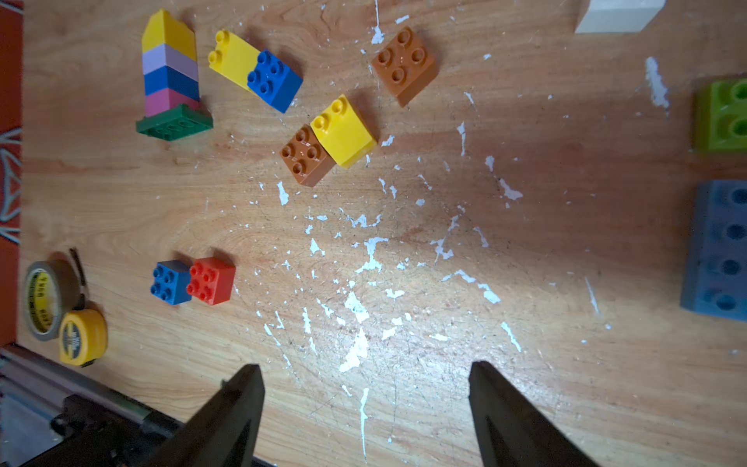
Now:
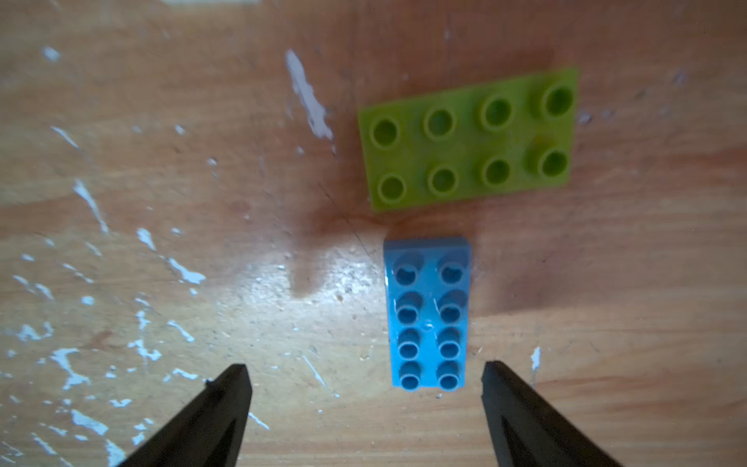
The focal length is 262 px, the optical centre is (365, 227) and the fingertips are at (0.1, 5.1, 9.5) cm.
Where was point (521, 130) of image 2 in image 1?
out of view
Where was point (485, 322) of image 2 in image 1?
out of view
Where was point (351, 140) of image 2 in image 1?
[684, 109]
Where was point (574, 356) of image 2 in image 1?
out of view
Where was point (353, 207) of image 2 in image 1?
[674, 154]
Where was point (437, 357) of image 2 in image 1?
out of view
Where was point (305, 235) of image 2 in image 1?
[622, 172]
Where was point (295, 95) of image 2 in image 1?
[646, 80]
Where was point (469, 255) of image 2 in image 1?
out of view
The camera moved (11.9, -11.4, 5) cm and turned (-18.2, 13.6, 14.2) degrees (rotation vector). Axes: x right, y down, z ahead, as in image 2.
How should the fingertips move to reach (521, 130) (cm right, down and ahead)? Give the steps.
Same point in image 1: out of view, so can't triangulate
Estimated depth ≈ 7.9 cm
Right of the camera ≈ 4.7 cm
Down from the camera ≈ -2.7 cm
Offset = (right, down, depth) − fingertips = (4.7, -2.7, 7.9) − (0.1, 5.1, 9.5) = (4.6, -7.8, -1.6) cm
Between the fingers? no
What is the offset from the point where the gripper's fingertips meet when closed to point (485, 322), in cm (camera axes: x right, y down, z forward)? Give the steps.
Same point in image 1: out of view, so can't triangulate
Estimated depth ≈ 11.5 cm
Right of the camera ≈ 5.3 cm
Down from the camera ≈ 3.9 cm
Offset = (right, down, depth) − fingertips = (5.3, 3.9, 11.5) − (0.1, 5.1, 9.5) = (5.2, -1.2, 2.0) cm
Between the fingers? no
